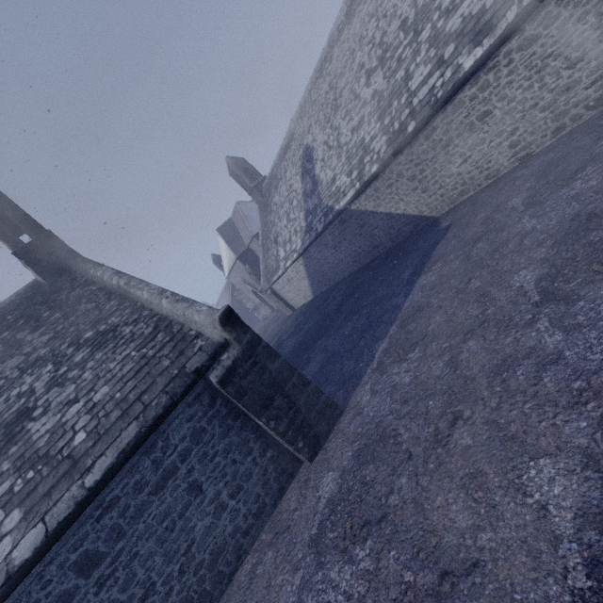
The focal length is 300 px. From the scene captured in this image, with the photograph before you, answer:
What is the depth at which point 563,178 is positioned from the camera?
6.15 m

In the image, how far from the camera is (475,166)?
9438mm

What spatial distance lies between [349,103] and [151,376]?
13.5 m

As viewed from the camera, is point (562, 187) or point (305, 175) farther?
point (305, 175)

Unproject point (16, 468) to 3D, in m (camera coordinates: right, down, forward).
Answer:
(-5.06, 2.97, 5.36)

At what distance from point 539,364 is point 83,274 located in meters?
11.7

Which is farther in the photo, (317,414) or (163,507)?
(317,414)

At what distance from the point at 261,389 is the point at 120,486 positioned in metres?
2.74

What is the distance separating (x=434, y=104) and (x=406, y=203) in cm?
358

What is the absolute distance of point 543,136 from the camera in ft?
26.2

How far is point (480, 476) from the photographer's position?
10.3 ft

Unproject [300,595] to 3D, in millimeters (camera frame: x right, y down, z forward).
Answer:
(-18, 3769, 3859)

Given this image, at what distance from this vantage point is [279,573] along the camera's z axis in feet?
14.6

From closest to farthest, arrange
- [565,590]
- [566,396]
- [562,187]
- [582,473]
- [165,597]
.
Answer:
1. [565,590]
2. [582,473]
3. [566,396]
4. [165,597]
5. [562,187]

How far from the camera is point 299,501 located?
5.33 meters

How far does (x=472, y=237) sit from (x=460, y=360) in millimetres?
4254

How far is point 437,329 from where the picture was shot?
19.1 ft

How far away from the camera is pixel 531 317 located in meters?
4.15

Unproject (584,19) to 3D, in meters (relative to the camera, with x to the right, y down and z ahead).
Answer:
(5.88, -5.86, 6.26)

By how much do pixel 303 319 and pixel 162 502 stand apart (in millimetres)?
13536

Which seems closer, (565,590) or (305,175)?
(565,590)

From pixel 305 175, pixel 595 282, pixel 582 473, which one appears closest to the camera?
pixel 582 473

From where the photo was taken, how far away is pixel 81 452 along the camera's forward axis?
5203 millimetres
